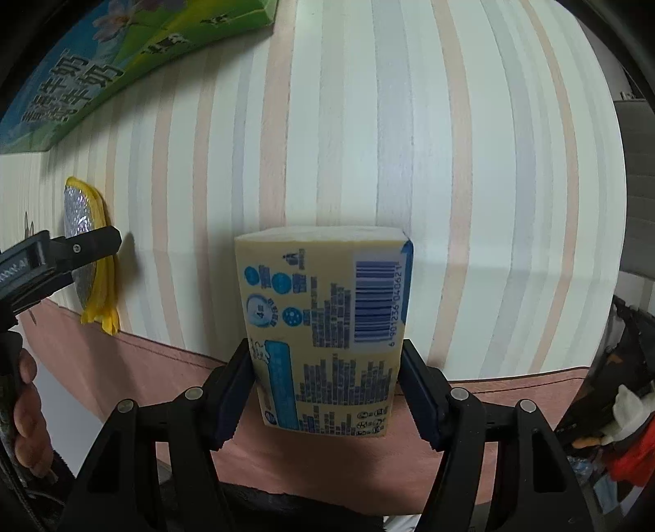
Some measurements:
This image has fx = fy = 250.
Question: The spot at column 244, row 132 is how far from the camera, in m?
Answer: 0.10 m.

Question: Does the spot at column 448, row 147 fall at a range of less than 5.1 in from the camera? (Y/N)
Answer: Y.

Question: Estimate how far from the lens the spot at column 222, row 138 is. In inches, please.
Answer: 4 in.

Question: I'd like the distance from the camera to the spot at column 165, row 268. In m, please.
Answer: 0.12 m.

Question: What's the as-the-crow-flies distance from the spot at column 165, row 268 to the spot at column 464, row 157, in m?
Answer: 0.16 m.

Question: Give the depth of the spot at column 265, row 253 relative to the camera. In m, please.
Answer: 0.08 m.

